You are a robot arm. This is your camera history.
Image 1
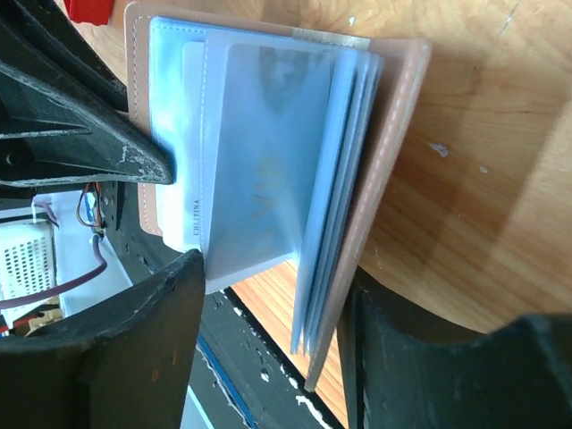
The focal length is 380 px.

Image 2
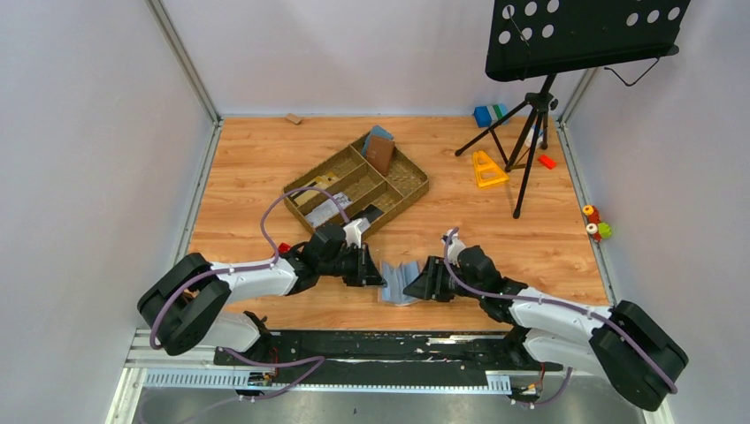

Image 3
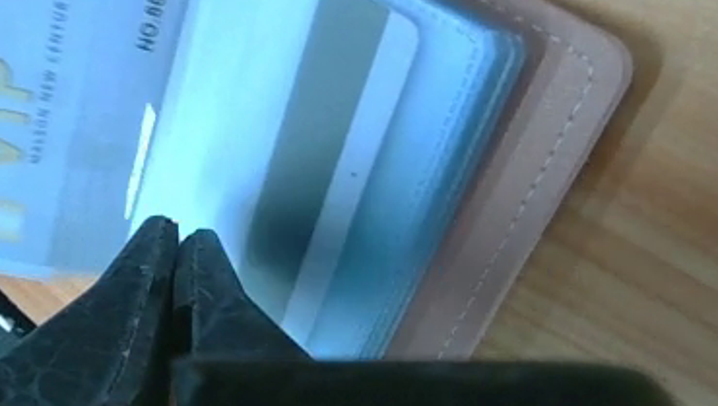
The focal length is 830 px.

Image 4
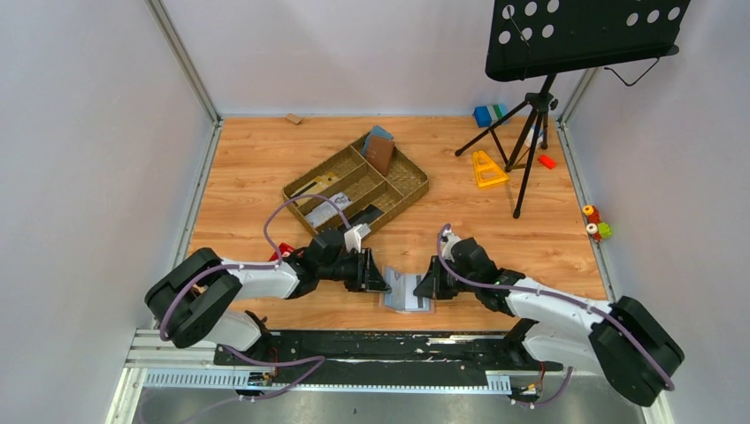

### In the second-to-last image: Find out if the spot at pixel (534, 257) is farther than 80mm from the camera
yes

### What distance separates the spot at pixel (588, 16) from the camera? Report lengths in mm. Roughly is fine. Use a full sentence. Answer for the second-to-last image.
The distance between the lens and the spot at pixel (588, 16) is 120mm.

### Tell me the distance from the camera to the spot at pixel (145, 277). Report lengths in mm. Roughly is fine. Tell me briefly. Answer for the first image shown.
The spot at pixel (145, 277) is at a depth of 364mm.

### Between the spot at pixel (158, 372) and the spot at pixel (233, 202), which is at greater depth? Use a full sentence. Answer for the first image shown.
Given the spot at pixel (158, 372) and the spot at pixel (233, 202), the farther one from the lens is the spot at pixel (233, 202).

